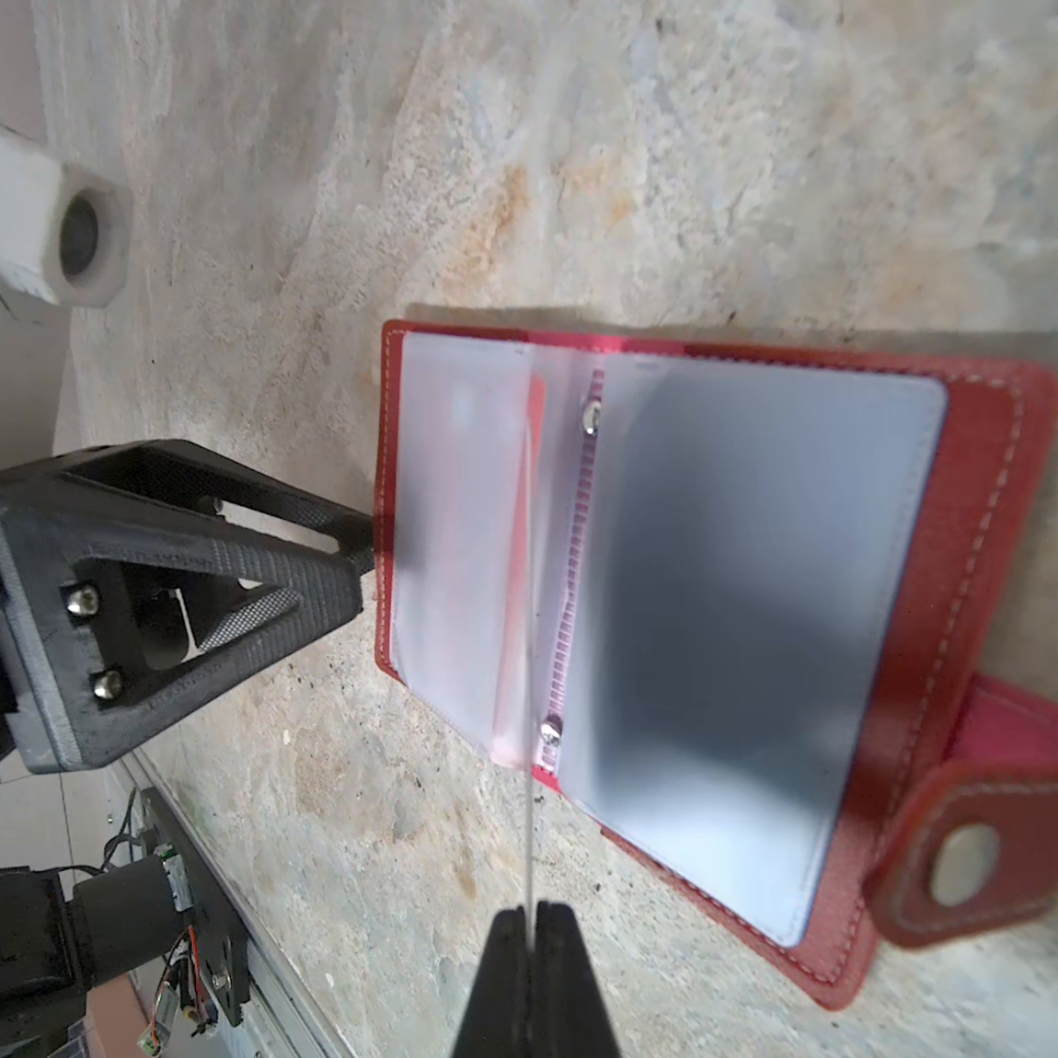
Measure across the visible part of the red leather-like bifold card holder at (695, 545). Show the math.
True size ≈ 10.5 cm
Opposite edges: (728, 927), (764, 347)
Size in the image = √((764 - 728)² + (927 - 347)²) = 581 px
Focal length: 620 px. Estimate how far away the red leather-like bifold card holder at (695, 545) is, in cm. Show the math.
Depth = focal length × true size / size in the image = 620 × 10.5 / 581 = 11.2 cm
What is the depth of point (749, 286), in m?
0.112
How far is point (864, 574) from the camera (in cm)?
9.8
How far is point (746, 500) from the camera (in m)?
0.110
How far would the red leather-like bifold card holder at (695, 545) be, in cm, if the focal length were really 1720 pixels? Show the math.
Depth = focal length × true size / size in the image = 1720 × 10.5 / 581 = 31.1 cm
